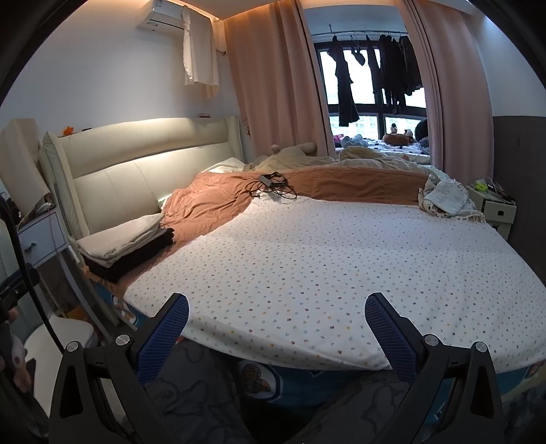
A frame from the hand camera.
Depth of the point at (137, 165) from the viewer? 1.05 m
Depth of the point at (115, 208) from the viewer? 0.91 m
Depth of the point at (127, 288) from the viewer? 0.51 m
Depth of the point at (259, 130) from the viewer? 1.96 m
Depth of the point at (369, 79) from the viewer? 2.00 m
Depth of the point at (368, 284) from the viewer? 0.44 m
